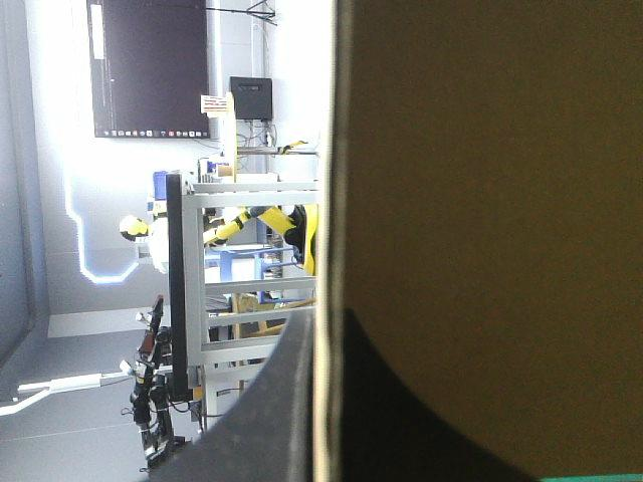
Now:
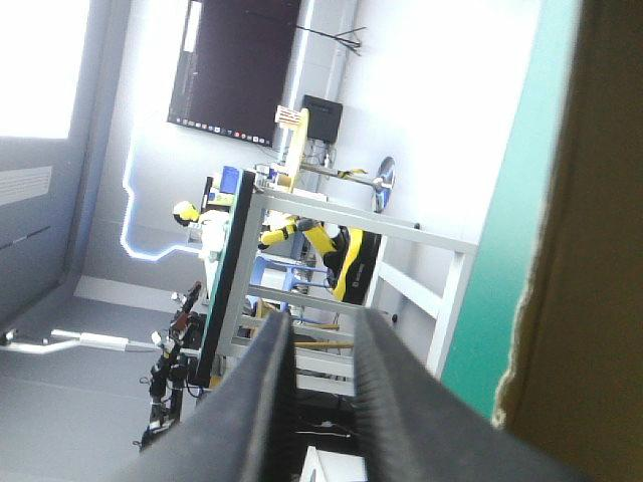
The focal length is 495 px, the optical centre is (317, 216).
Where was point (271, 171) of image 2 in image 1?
[209, 164]
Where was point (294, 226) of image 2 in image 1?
[247, 213]
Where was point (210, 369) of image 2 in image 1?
[186, 382]
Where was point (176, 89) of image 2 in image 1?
[96, 102]
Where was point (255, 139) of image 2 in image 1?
[191, 133]
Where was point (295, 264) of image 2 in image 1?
[263, 248]
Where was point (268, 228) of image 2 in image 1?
[222, 221]
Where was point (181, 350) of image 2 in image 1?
[154, 372]
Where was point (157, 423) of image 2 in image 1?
[151, 448]
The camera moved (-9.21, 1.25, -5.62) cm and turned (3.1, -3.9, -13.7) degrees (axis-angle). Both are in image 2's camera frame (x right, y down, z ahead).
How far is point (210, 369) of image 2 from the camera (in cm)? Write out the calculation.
Same point in image 1: (186, 382)
Lens distortion: small
With the camera's turn undone = (186, 382) rotated by (-3.1, 3.9, 13.7) degrees = (181, 377)
Shift in x = 181 − 210 = -29 px
Pixels from centre = 181 − 317 = -136 px
Depth = (focal length × move right − pixels from centre × move ahead) ÷ shift = (495 × (-9.21) − (-136) × (-5.62)) ÷ (-29) = (-4558.95 − 764.32) ÷ (-29) = -5323.27 ÷ (-29) = 183.6 cm
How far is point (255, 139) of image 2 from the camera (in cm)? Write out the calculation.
Same point in image 1: (191, 133)
Lens distortion: small
With the camera's turn undone = (191, 133) rotated by (-3.1, 3.9, 13.7) degrees = (246, 138)
Shift in x = 246 − 255 = -9 px, too small to triangulate
Estimated depth ≈ 642.9 cm
